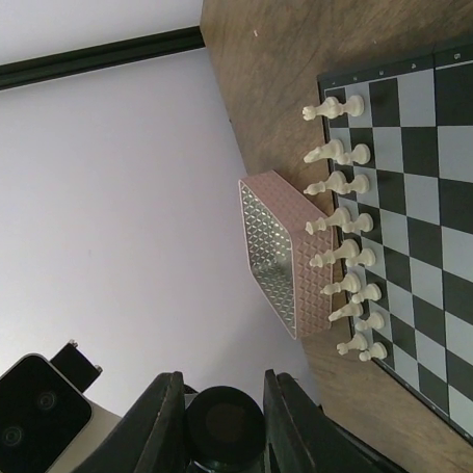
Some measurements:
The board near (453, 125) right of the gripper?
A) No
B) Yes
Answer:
B)
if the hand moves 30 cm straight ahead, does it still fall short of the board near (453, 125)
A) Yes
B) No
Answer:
B)
